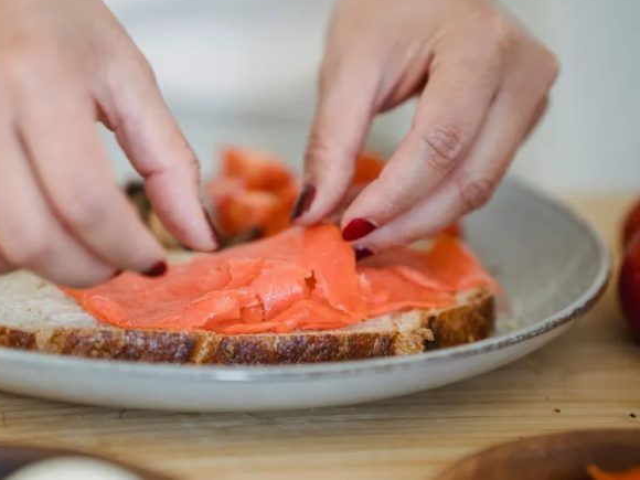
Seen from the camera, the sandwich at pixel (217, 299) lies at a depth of 48.1 cm.
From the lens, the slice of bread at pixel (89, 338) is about 47.2 cm away.
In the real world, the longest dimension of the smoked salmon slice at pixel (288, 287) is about 14.2 cm.
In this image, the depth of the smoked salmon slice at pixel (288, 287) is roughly 49.2 cm.
